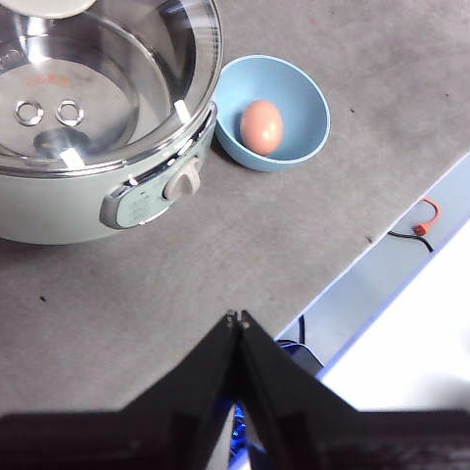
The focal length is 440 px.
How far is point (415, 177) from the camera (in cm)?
50.9
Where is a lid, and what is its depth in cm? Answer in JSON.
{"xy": [89, 90], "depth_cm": 40.4}
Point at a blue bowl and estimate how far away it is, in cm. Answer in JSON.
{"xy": [251, 78], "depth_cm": 45.1}
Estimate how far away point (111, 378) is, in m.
0.353
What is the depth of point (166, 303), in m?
0.385
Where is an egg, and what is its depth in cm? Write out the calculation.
Position in the image: (261, 119)
Endpoints: (240, 127), (283, 127)
Span in the image = 283 - 240 = 43 px
Physical span ≈ 4.2 cm
Distance = focal length * physical span / span in the image = 440 * 4.2 / 43 = 43.0 cm
